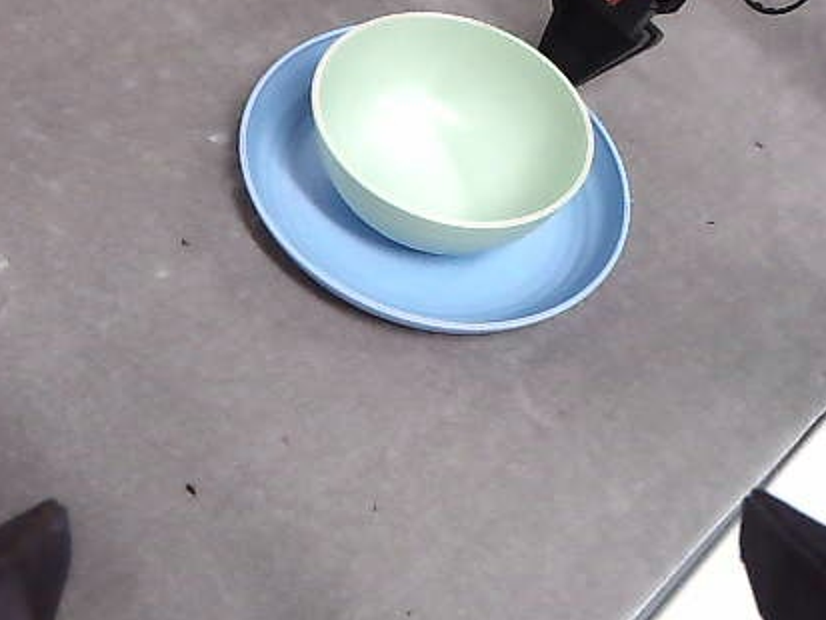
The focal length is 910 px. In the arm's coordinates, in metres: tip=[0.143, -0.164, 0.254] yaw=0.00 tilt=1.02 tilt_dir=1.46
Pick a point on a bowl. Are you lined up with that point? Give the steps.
Bowl: at (453, 123)
Going straight down, the gripper lands: below the image
Offset right in the image ≈ 0.058 m
Offset up in the image ≈ 0.319 m
Image right, in the arm's axes = (cos(yaw), sin(yaw)) = (cos(0.00), sin(0.00)) = (1.000, 0.000)
Image up, in the arm's axes = (-sin(yaw), cos(yaw)) = (0.000, 1.000)
Move = offset right * image right + offset up * image up = 0.058 * (1.000, 0.000) + 0.319 * (0.000, 1.000) = (0.058, 0.319) m
New position = tip + move = (0.143, -0.164) + (0.058, 0.319) = (0.201, 0.155) m
Distance to move = sqrt(0.058^2 + 0.319^2) = 0.324 m
Lined up (within 0.02 m)? 0.324 >= 0.02, so no
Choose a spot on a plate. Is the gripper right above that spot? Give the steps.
Plate: at (357, 247)
Going straight down, the gripper lands: below the image
Offset right in the image ≈ 0.011 m
Offset up in the image ≈ 0.235 m
Image right, in the arm's axes = (cos(yaw), sin(yaw)) = (cos(0.00), sin(0.00)) = (1.000, 0.000)
Image up, in the arm's axes = (-sin(yaw), cos(yaw)) = (0.000, 1.000)
Move = offset right * image right + offset up * image up = 0.011 * (1.000, 0.000) + 0.235 * (0.000, 1.000) = (0.011, 0.235) m
New position = tip + move = (0.143, -0.164) + (0.011, 0.235) = (0.154, 0.071) m
Distance to move = sqrt(0.011^2 + 0.235^2) = 0.235 m
Lined up (within 0.02 m)? 0.235 >= 0.02, so no
